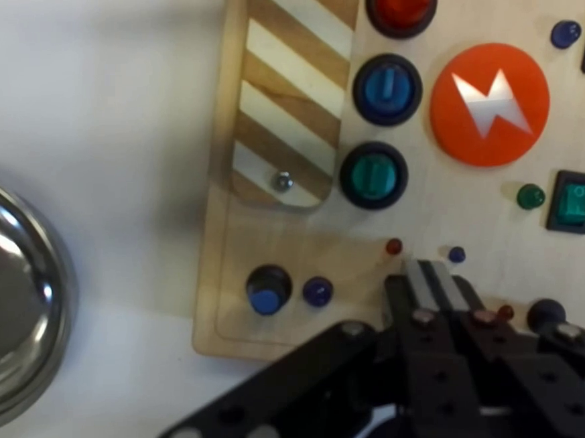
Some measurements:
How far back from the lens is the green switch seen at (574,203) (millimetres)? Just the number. 169
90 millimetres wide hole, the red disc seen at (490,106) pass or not Yep
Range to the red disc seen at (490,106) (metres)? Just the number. 0.160
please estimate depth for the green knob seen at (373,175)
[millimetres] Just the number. 160
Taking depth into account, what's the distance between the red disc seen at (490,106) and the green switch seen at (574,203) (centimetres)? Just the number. 4.5
